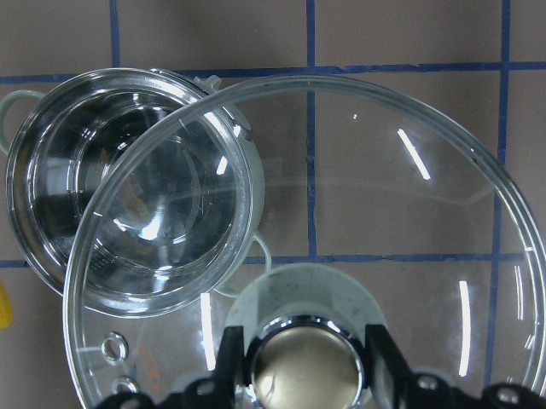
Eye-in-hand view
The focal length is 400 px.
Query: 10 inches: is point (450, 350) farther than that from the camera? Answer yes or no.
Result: Yes
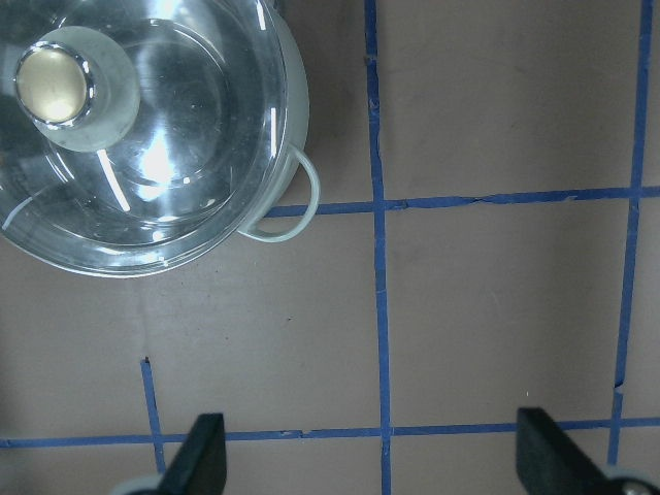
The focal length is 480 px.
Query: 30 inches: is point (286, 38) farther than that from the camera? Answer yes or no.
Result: No
